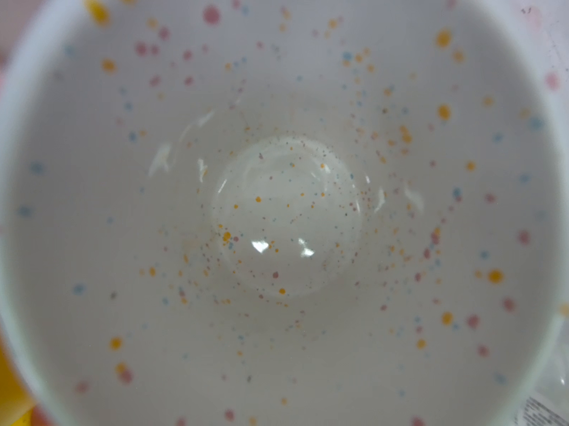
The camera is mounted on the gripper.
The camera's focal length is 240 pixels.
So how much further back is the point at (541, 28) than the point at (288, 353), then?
8.1 centimeters
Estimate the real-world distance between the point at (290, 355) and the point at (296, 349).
0.5 centimeters
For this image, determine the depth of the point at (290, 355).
9.6 centimeters
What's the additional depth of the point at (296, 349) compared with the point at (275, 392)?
2.1 centimeters
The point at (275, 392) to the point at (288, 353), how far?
1.9 centimeters
